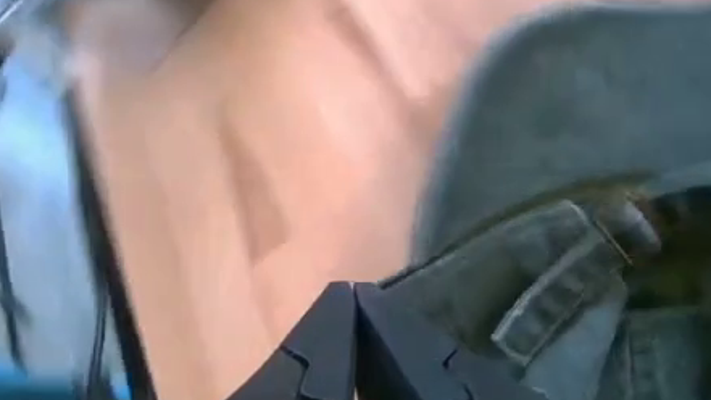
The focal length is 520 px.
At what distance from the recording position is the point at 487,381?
0.065m

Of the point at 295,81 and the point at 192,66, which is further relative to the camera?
the point at 192,66

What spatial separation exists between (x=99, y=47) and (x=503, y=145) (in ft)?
1.114

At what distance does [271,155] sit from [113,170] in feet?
0.477

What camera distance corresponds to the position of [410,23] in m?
0.271

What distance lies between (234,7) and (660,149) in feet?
0.845

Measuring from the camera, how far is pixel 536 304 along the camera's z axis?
7.81 inches

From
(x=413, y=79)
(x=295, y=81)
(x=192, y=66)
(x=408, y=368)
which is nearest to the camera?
(x=408, y=368)

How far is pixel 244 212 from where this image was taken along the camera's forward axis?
301mm

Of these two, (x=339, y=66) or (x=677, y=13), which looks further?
(x=339, y=66)

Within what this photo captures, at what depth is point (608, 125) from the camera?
8.40 inches

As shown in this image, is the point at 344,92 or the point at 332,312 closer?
the point at 332,312

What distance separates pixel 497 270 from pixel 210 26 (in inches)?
9.96

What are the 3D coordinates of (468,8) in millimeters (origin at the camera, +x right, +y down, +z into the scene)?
(53, -91, 258)

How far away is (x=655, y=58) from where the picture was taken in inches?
8.31

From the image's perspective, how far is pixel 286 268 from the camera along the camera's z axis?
0.914ft

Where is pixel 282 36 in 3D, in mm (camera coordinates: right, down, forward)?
(-44, -98, 313)

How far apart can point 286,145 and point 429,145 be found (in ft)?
0.280

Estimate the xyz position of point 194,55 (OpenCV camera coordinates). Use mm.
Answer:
(-110, -98, 349)

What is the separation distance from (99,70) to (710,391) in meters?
0.424

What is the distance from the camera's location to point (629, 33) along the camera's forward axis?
0.709ft

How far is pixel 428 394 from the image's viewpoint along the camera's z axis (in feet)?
0.203

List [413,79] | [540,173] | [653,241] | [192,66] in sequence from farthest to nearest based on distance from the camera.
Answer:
[192,66], [413,79], [540,173], [653,241]
